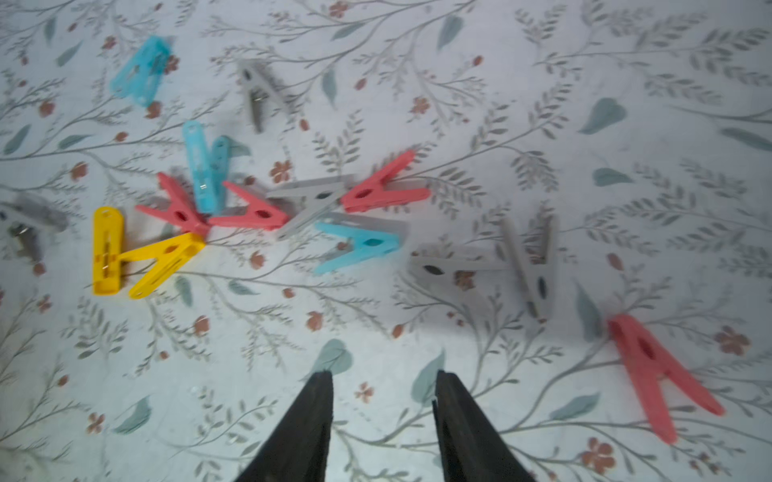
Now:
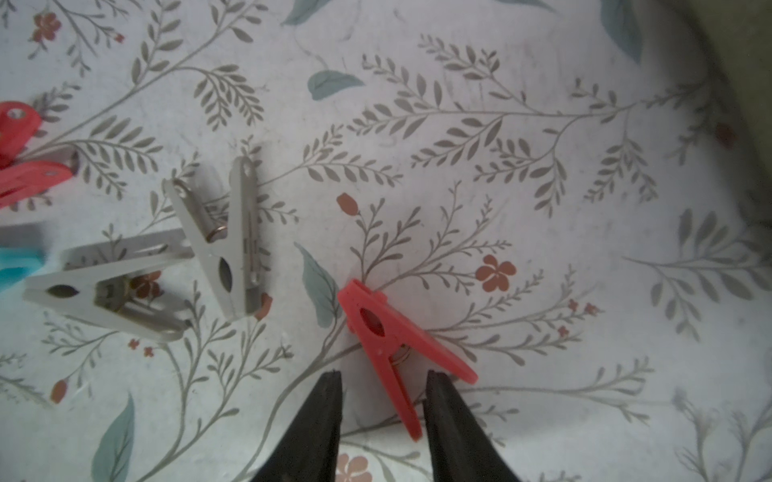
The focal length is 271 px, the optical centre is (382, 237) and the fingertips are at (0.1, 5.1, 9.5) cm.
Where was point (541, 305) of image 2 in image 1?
out of view
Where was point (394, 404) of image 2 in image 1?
[644, 411]
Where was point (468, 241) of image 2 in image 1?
[710, 311]
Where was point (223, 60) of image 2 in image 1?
[534, 147]
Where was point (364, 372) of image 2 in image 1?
[616, 383]
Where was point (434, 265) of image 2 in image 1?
[680, 321]
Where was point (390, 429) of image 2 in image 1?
[634, 431]
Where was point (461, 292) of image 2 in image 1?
[701, 346]
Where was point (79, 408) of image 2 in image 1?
[408, 346]
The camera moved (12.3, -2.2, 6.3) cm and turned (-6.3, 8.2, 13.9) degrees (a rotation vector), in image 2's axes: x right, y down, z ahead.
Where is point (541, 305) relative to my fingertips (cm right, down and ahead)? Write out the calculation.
Match in image 1: out of view, so can't triangulate
Depth by eye: about 10.6 cm
Right of the camera: about 6.2 cm
Down from the camera: about 2.5 cm
From the fingertips = (right, down, depth) - fingertips = (6.2, 2.5, 10.6) - (0.1, 5.1, 9.5) = (6.1, -2.6, 1.1) cm
Between the fingers? no
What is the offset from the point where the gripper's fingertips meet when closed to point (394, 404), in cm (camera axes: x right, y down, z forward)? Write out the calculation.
Match in image 1: (644, 411)
Lens distortion: small
Corrected for the turn = (644, 411) rotated by (6.3, -8.2, -13.9) degrees = (593, 303)
Parallax in x = 593 - 394 = 199 px
Pixels from centre = 593 - 382 = 211 px
Depth = (focal length * move right - pixels from centre * move ahead) / parallax = (271 * 12.3 - 211 * 6.3) / 199 = (3333.3 - 1329.3) / 199 = 2004 / 199 = 10.1 cm
Right of the camera: about 0.4 cm
Down from the camera: about 5.8 cm
From the fingertips = (right, down, depth) - fingertips = (0.4, 5.8, 10.1) - (0.1, 5.1, 9.5) = (0.3, 0.7, 0.6) cm
Between the fingers? yes
